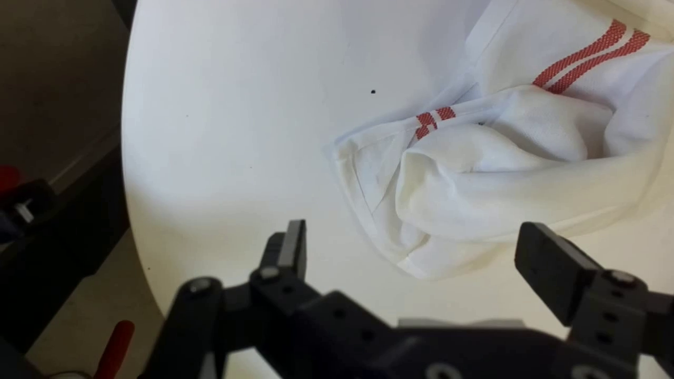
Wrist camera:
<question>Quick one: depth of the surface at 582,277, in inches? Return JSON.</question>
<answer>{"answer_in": 4.8}</answer>
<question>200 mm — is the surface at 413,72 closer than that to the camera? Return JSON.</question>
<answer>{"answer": false}</answer>
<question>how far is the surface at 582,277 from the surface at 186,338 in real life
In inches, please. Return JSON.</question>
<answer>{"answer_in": 4.6}</answer>
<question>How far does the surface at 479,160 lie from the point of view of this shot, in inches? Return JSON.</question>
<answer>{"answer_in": 11.2}</answer>
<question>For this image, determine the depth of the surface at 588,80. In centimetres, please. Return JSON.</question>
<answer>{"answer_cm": 28.3}</answer>
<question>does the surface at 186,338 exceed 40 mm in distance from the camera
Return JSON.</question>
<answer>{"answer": true}</answer>
